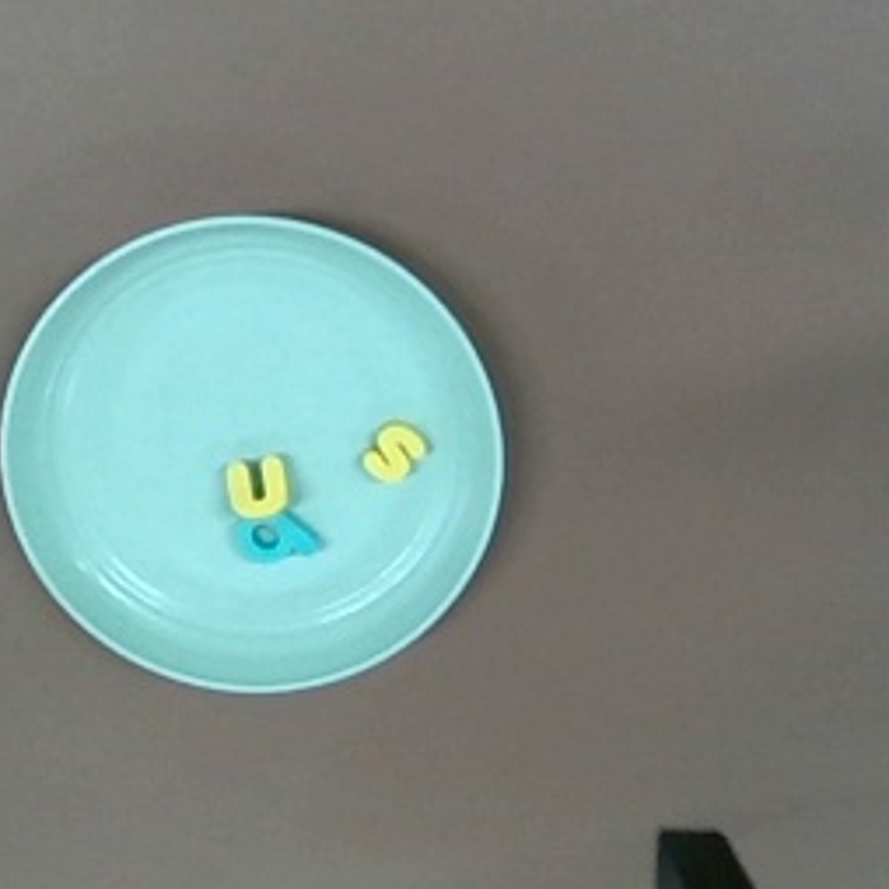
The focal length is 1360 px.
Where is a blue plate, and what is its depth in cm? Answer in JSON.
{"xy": [229, 341], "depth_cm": 54.1}
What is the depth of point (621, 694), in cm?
58.1
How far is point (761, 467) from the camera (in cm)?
55.3
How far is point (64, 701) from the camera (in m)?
0.588
